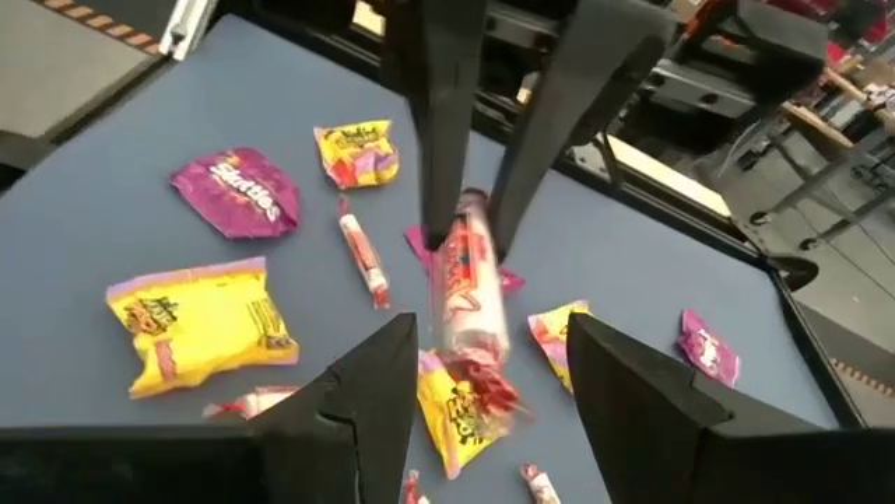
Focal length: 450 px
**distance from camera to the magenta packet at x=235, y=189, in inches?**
It's 11.8 in away.

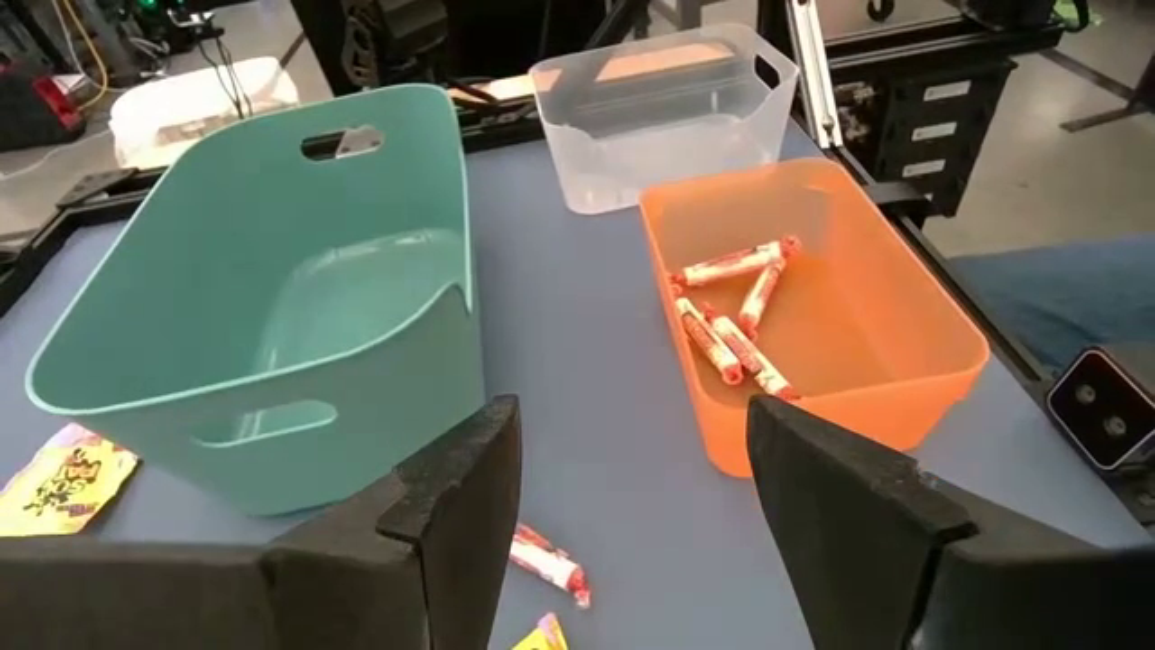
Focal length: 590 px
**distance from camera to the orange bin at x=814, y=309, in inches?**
It's 14.3 in away.

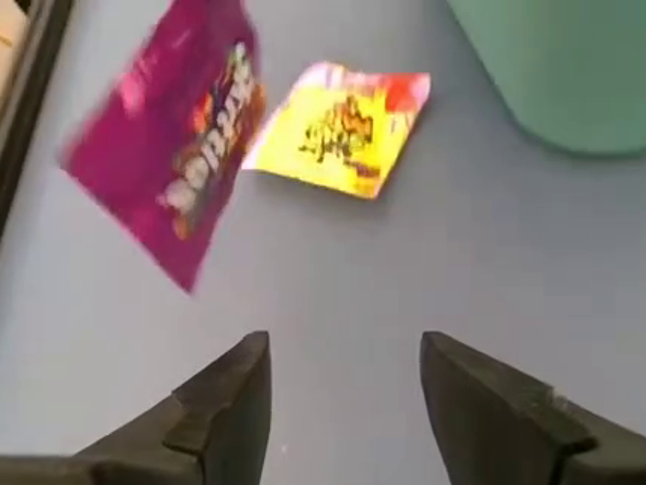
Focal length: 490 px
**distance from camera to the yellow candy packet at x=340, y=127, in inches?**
It's 10.1 in away.

